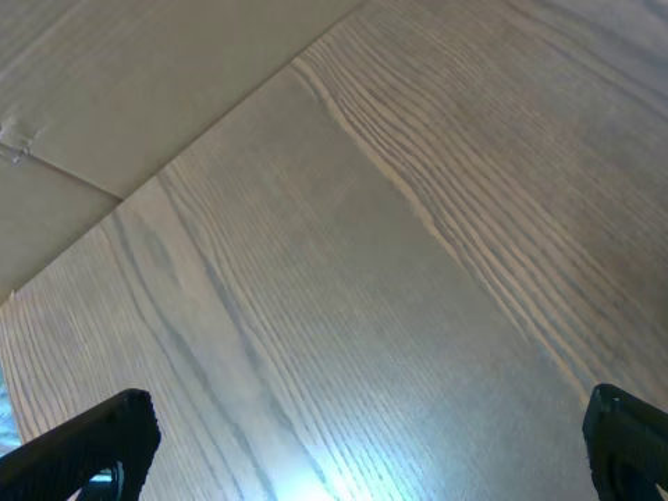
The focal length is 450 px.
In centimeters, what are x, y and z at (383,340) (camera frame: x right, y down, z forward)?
(4.1, 7.4, 37.0)

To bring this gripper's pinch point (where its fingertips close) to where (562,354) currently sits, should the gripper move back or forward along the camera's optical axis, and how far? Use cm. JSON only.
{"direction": "forward", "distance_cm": 22.4}

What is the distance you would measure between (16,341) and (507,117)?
1.864 feet

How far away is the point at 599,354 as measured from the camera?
311 millimetres

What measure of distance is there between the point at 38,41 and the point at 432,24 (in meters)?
0.346

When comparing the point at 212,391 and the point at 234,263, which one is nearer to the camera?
the point at 212,391

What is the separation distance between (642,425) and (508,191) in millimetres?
324

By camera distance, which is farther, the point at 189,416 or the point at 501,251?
the point at 189,416

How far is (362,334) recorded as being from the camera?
0.378 meters

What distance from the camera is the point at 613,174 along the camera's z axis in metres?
0.342

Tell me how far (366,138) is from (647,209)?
0.244 meters

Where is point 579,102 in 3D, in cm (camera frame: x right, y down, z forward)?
(20.8, -12.5, 36.9)

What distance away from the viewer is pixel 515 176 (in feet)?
1.215

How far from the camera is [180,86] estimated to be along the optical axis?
0.458 meters

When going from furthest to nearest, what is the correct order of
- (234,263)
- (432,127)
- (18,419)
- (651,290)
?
(18,419) > (234,263) > (432,127) > (651,290)

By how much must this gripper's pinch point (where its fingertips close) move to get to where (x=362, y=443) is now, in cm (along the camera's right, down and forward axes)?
(1.8, 11.7, 25.7)

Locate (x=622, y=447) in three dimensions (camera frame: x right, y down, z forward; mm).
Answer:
(45, 31, 68)

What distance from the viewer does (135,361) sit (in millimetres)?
453

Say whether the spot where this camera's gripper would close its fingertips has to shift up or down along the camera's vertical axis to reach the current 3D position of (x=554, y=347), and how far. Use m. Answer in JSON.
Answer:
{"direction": "down", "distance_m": 0.037}

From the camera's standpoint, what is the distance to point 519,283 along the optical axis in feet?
1.130

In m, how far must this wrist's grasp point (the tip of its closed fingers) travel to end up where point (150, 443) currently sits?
0.044

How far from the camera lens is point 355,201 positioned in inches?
16.44

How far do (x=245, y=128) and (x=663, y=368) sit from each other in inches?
16.96

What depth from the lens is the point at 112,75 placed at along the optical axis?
417mm

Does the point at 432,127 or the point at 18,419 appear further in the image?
the point at 18,419

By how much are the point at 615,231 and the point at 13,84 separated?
1.621ft

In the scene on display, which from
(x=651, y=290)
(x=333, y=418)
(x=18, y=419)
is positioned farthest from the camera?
(x=18, y=419)
